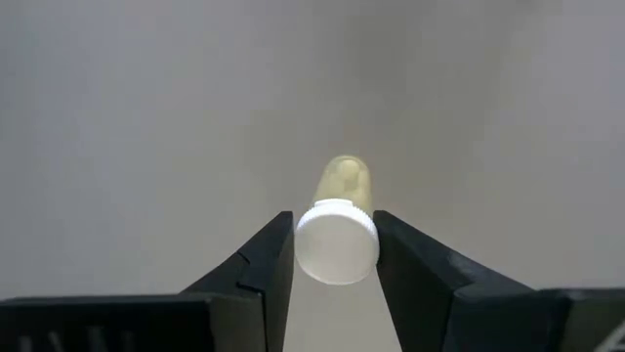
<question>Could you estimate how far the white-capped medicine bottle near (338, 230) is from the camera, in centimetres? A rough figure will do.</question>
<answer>roughly 9 centimetres</answer>
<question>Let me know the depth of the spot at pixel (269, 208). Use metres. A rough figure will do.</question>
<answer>roughly 0.20 metres</answer>
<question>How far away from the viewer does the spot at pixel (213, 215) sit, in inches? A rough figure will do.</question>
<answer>roughly 8 inches</answer>
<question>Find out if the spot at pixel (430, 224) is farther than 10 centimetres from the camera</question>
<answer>yes</answer>
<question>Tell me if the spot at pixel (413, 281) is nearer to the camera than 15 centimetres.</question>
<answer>yes</answer>
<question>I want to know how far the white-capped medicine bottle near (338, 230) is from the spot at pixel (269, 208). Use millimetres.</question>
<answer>roughly 108 millimetres</answer>
